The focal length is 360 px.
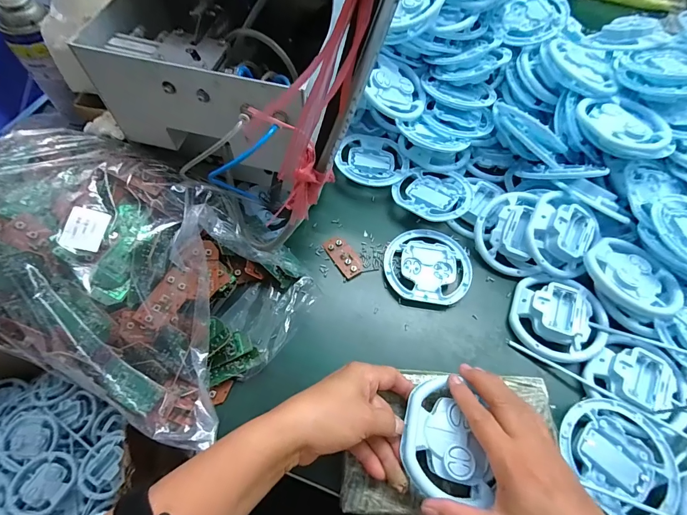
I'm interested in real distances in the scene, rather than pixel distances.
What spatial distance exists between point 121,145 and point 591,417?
0.571 meters

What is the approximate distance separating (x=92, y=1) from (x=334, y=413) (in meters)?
0.488

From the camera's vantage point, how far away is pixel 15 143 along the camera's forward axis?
37.7cm

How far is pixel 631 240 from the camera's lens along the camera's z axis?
456mm

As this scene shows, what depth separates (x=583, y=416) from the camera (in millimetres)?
358

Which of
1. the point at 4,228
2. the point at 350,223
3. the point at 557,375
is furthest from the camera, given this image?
the point at 350,223

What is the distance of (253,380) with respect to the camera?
14.61 inches

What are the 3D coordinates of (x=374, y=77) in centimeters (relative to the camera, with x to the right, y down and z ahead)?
(4.1, -23.6, 46.7)

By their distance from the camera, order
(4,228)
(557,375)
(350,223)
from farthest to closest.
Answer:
(350,223) → (557,375) → (4,228)

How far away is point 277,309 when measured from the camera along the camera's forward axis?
409mm

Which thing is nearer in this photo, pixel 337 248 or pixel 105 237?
pixel 105 237

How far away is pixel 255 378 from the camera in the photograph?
371 mm

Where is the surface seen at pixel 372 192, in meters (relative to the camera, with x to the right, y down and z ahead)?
(0.041, -0.091, 0.502)

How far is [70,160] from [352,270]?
32.0cm

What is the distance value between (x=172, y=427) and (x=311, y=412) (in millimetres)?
146

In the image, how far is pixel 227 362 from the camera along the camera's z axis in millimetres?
371

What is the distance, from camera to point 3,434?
71.9cm

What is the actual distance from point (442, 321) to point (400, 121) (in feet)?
0.874

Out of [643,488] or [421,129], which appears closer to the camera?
[643,488]

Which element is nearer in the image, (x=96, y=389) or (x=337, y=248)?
(x=96, y=389)

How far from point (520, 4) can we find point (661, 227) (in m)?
0.363

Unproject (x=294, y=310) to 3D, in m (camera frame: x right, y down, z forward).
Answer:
(-0.056, 0.061, 0.408)

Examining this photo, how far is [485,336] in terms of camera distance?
1.340 feet
